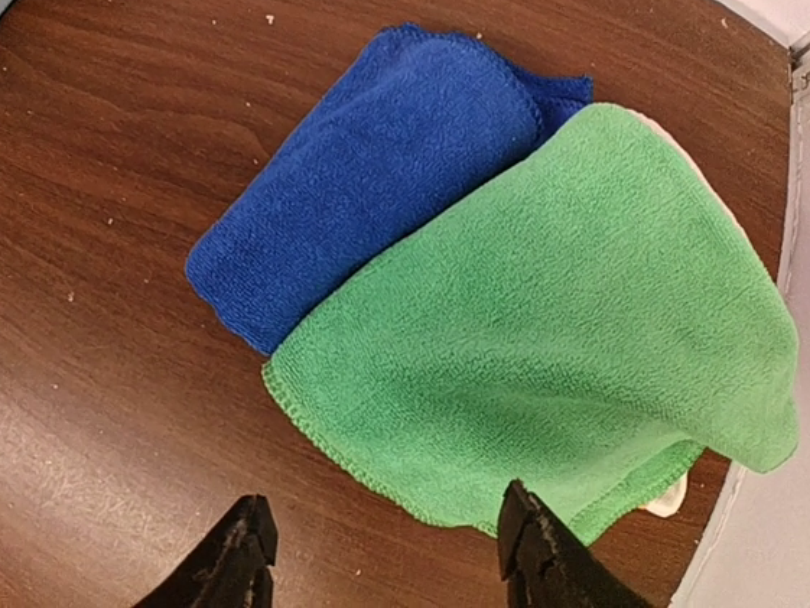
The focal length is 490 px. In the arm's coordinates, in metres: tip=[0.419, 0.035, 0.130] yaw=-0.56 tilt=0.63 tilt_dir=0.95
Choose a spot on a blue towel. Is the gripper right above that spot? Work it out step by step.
Blue towel: at (429, 116)
Where the gripper would land: (381, 462)
Error right in the image ≈ 0.020 m
Error up in the image ≈ 0.122 m
Image right, in the arm's axes = (cos(yaw), sin(yaw)) = (cos(-0.56), sin(-0.56)) = (0.847, -0.531)
Image up, in the arm's axes = (-sin(yaw), cos(yaw)) = (0.531, 0.847)
Move = error right × image right + error up × image up = 0.020 × (0.847, -0.531) + 0.122 × (0.531, 0.847) = (0.082, 0.093) m
Target = tip + move = (0.419, 0.035) + (0.082, 0.093) = (0.501, 0.128) m
Length of the move = √(0.082² + 0.093²) = 0.124 m
Lined up (within 0.02 m)? 0.124 ≥ 0.02, so no
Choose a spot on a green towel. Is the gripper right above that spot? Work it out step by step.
Green towel: at (581, 329)
Where the gripper would land: (381, 462)
Error right in the image ≈ 0.060 m
Error up in the image ≈ 0.041 m
Image right, in the arm's axes = (cos(yaw), sin(yaw)) = (cos(-0.56), sin(-0.56)) = (0.847, -0.531)
Image up, in the arm's axes = (-sin(yaw), cos(yaw)) = (0.531, 0.847)
Move = error right × image right + error up × image up = 0.060 × (0.847, -0.531) + 0.041 × (0.531, 0.847) = (0.073, 0.003) m
Target = tip + move = (0.419, 0.035) + (0.073, 0.003) = (0.492, 0.038) m
Length of the move = √(0.073² + 0.003²) = 0.073 m
Lined up (within 0.02 m)? 0.073 ≥ 0.02, so no
